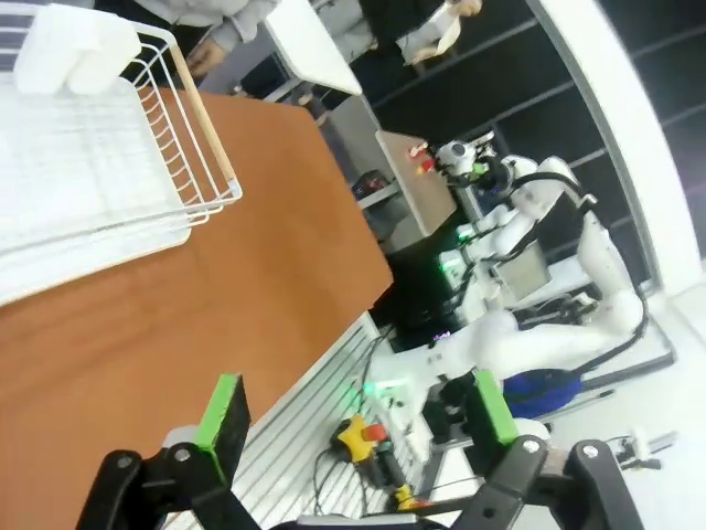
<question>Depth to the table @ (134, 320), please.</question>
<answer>about 0.45 m</answer>
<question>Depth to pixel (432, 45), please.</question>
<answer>about 2.44 m</answer>
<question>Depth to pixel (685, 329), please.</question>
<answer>about 2.90 m</answer>
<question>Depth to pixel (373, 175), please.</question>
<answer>about 2.34 m</answer>
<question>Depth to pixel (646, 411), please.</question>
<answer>about 2.42 m</answer>
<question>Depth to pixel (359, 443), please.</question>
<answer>about 0.79 m</answer>
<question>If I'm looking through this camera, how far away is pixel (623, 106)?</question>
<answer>about 3.35 m</answer>
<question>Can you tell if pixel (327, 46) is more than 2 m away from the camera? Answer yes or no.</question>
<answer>no</answer>
